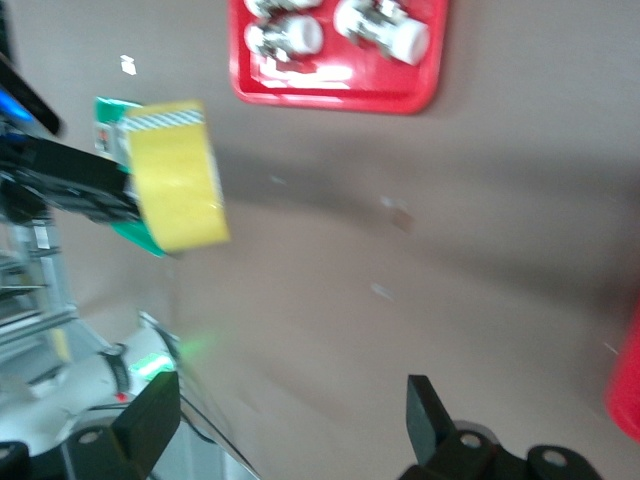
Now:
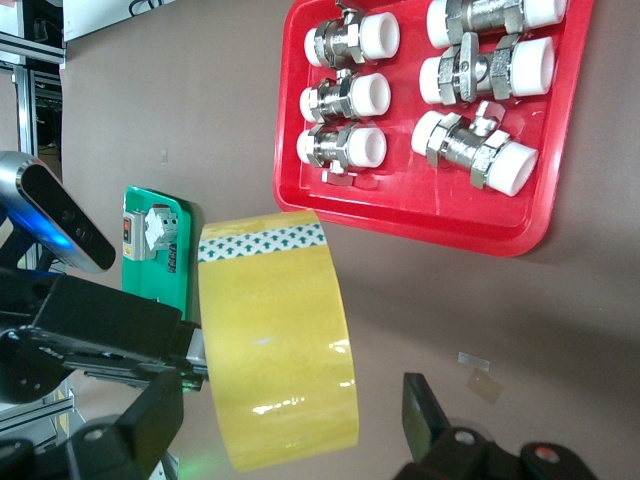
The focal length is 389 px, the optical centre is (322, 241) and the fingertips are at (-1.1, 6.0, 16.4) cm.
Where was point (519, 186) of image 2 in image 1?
[416, 55]
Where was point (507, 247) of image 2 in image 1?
[409, 105]
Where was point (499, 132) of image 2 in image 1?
[399, 11]
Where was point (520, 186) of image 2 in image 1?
[417, 55]
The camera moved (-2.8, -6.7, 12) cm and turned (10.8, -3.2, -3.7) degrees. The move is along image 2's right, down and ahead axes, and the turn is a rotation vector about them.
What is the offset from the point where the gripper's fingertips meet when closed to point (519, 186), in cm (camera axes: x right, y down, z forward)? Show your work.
In image 1: (416, 55)
Lens distortion: small
Without the rotation = (416, 55) rotated by (-10.8, 3.2, 3.7) degrees = (441, 143)
Parallax in x = 441 − 519 = -78 px
Pixels from centre = 441 − 322 = 119 px
Depth = (focal length × move right − pixels from centre × move ahead) ÷ parallax = (389 × (-2.8) − 119 × 12) ÷ (-78) = (-1089.2 − 1428) ÷ (-78) = -2517.2 ÷ (-78) = 32.3 cm
Right of the camera = (x − centre x) × depth ÷ focal length = (519 − 322) × 32.3 ÷ 389 = 16.4 cm
Down from the camera = (y − centre y) × depth ÷ focal length = (186 − 241) × 32.3 ÷ 389 = -4.6 cm
Offset = (right, down, depth) − fingertips = (16.4, -4.6, 32.3) − (-1.1, 6.0, 16.4) = (17.5, -10.6, 15.9) cm
If I closed now, would that point be between the fingertips? no
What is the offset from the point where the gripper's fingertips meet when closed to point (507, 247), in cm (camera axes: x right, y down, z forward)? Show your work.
In image 1: (409, 105)
Lens distortion: small
Without the rotation = (409, 105) rotated by (-10.8, 3.2, 3.7) degrees = (434, 188)
Parallax in x = 434 − 507 = -73 px
Pixels from centre = 434 − 322 = 112 px
Depth = (focal length × move right − pixels from centre × move ahead) ÷ parallax = (389 × (-2.8) − 112 × 12) ÷ (-73) = (-1089.2 − 1344) ÷ (-73) = -2433.2 ÷ (-73) = 33.3 cm
Right of the camera ≈ 16.0 cm
Down from the camera ≈ 0.5 cm
Offset = (right, down, depth) − fingertips = (16.0, 0.5, 33.3) − (-1.1, 6.0, 16.4) = (17.1, -5.5, 16.9) cm
If I closed now, would that point be between the fingertips? no
